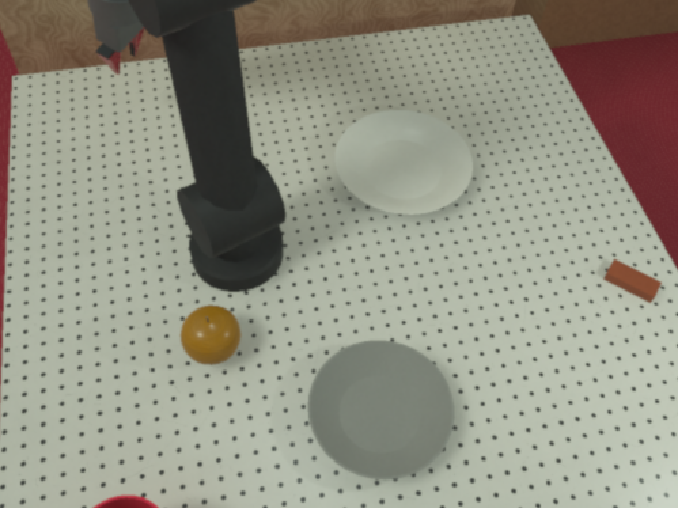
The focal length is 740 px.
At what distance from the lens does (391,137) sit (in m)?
1.100

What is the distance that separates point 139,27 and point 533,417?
69.7 centimetres

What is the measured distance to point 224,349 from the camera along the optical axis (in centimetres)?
85.2

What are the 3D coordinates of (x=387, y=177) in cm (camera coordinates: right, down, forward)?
(7.0, -11.0, 105.8)

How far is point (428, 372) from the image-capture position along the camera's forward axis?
87.3 cm

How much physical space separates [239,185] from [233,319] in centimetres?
15.9

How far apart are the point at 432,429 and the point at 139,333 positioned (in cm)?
37.1

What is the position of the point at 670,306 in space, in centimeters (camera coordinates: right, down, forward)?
(43.1, 6.8, 95.8)

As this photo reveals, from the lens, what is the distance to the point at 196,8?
62.5 cm

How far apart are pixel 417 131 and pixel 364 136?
3.21 inches

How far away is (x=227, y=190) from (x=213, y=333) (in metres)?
0.163

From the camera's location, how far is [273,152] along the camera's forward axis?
1082 millimetres

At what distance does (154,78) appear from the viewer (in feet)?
3.809

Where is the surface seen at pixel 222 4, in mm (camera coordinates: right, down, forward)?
(-102, -217, 639)

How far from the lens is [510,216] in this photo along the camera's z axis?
1.031m

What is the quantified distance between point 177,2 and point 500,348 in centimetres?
55.8

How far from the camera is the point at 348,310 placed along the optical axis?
0.939m

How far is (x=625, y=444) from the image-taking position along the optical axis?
852mm
